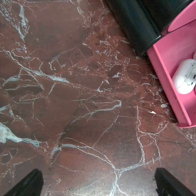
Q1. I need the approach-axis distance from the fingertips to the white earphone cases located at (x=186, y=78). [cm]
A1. 14.2 centimetres

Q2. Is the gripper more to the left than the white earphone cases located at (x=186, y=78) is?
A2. yes

